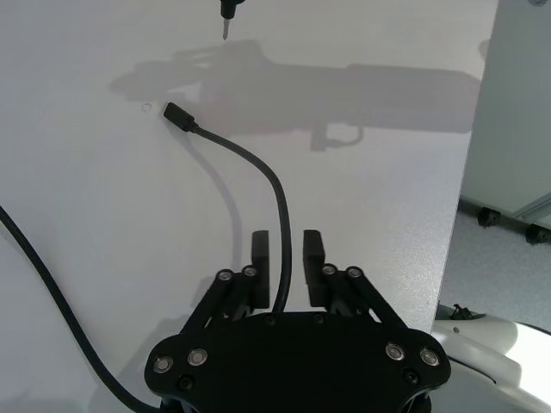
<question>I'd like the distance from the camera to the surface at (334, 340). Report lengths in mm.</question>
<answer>Roughly 111 millimetres.</answer>
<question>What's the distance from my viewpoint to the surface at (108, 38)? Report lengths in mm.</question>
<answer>Roughly 307 millimetres.</answer>
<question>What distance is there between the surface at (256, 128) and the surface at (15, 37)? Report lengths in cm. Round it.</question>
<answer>Roughly 23 centimetres.</answer>
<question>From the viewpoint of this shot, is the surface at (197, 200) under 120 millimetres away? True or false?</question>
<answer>False.</answer>
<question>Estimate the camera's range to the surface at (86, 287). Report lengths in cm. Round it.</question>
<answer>Roughly 20 centimetres.</answer>
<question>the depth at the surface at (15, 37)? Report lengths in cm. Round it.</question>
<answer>Roughly 29 centimetres.</answer>
